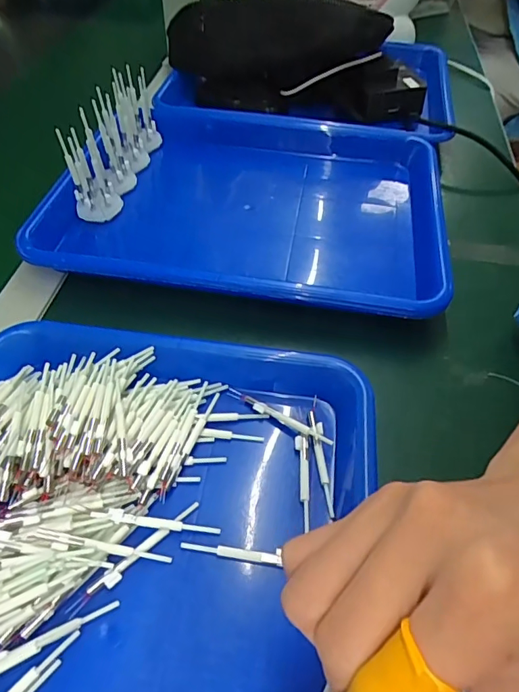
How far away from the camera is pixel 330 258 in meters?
0.397

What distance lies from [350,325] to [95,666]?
0.890 feet

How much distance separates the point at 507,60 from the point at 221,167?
0.961 meters

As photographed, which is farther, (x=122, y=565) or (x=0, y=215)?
(x=0, y=215)

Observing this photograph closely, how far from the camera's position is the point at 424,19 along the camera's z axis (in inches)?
31.99

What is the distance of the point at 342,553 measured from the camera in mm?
165

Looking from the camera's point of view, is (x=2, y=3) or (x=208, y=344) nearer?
(x=208, y=344)

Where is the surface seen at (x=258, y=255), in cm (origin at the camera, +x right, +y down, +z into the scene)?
(-0.1, -7.8, 41.6)

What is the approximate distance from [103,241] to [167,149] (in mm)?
147

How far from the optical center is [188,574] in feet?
0.813

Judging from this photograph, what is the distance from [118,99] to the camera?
0.442 m

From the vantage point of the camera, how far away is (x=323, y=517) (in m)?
0.267

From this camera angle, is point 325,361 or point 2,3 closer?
point 325,361

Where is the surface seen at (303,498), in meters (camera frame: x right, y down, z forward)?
(0.025, 0.087, 0.273)

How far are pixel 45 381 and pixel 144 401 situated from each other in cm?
6.0

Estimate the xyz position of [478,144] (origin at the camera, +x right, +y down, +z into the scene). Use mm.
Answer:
(225, -207, 493)

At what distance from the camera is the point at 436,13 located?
0.816m

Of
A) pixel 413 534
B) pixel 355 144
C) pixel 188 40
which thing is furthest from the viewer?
pixel 188 40

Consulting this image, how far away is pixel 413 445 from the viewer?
30.8 cm

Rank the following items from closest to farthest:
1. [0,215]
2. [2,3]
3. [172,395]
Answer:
[172,395] < [0,215] < [2,3]

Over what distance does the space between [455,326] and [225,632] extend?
0.269 metres

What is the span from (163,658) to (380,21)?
0.655 meters

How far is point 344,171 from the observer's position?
502mm
